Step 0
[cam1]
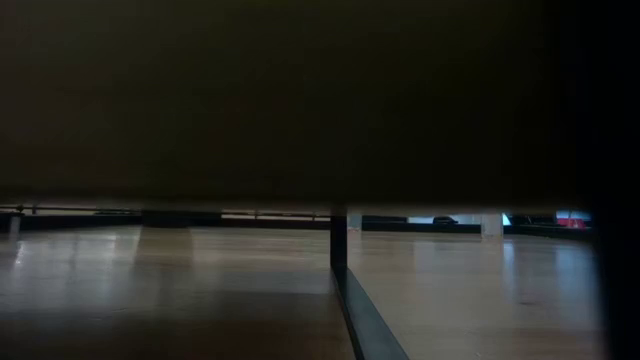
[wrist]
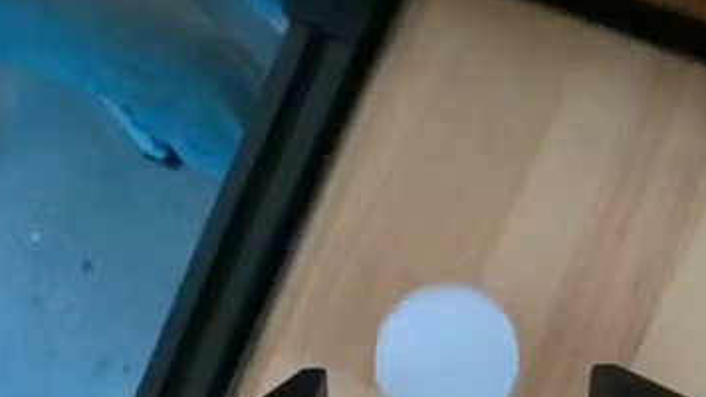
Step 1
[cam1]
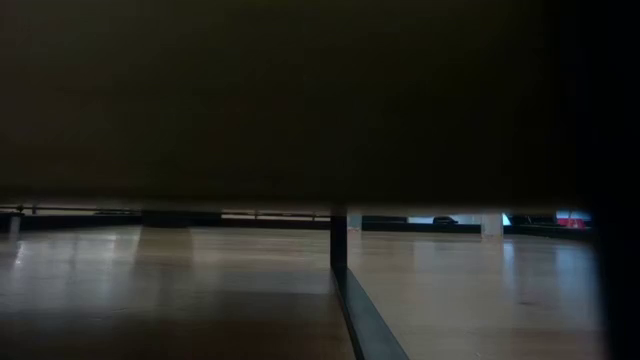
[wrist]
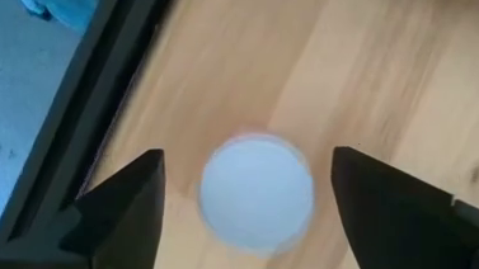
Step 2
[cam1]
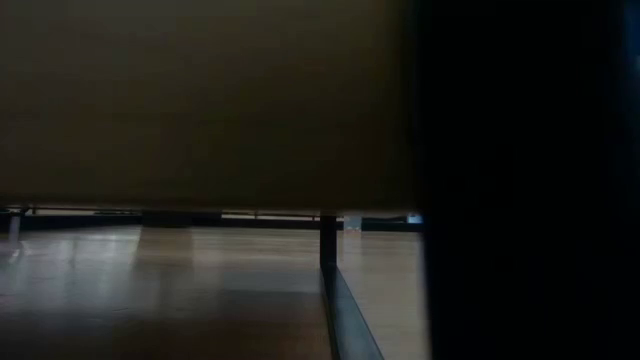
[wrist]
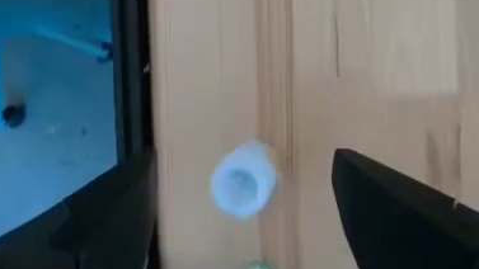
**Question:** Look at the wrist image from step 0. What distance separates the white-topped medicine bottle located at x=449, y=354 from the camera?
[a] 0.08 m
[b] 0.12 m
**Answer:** b

